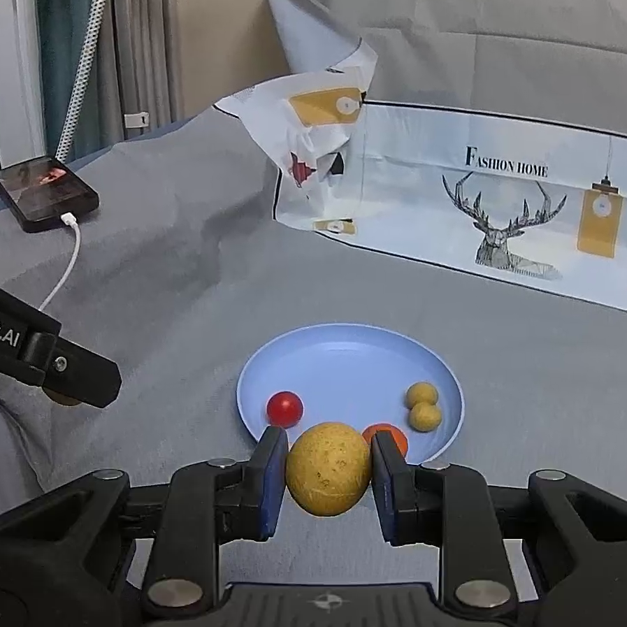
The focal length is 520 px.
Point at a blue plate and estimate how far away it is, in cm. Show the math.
Position in the image: (352, 375)
Opposite edges: (242, 370), (464, 406)
Span in pixels = sqrt((464 - 242)^2 + (406 - 370)^2) = 225 px
Real span ≈ 19.7 cm
Depth = focal length * real span / span in pixels = 520 * 19.7 / 225 = 45.5 cm
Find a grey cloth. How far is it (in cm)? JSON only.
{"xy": [546, 43], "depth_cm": 63.1}
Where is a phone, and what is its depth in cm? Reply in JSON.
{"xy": [41, 189], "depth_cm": 43.9}
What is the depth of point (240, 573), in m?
0.32
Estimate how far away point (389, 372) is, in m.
0.49
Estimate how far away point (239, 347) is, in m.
0.52
